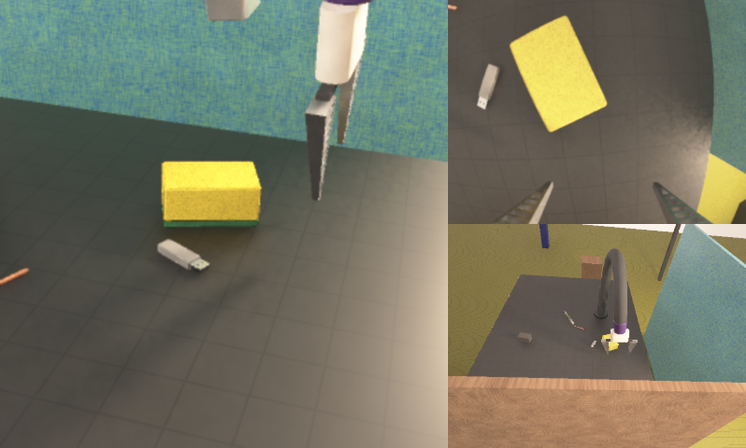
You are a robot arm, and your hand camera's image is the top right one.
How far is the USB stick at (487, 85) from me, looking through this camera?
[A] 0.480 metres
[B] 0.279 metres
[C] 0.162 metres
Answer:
C
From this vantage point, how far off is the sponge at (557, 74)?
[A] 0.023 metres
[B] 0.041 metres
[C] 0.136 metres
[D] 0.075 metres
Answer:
C
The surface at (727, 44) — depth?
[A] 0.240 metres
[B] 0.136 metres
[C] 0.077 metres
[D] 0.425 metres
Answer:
D
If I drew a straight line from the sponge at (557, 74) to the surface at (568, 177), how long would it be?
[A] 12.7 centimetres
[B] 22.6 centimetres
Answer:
A
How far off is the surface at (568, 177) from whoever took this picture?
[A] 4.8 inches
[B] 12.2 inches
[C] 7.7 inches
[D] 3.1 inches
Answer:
C
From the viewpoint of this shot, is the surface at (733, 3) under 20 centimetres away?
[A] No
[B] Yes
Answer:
A
